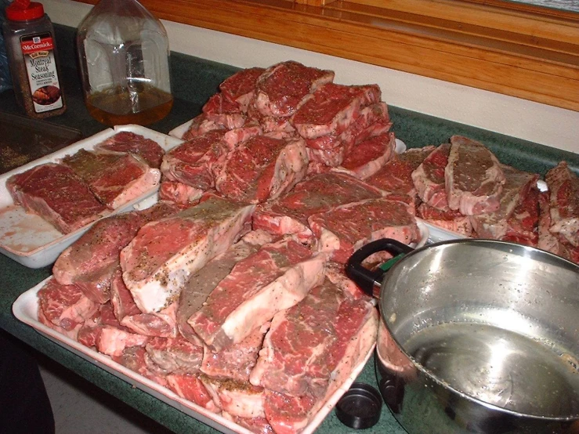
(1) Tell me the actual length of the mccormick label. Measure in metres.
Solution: 0.13 metres
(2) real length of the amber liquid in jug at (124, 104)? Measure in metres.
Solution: 0.15 metres
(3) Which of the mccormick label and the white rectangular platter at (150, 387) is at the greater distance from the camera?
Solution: the mccormick label
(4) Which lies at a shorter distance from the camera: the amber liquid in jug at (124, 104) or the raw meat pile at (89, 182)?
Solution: the raw meat pile
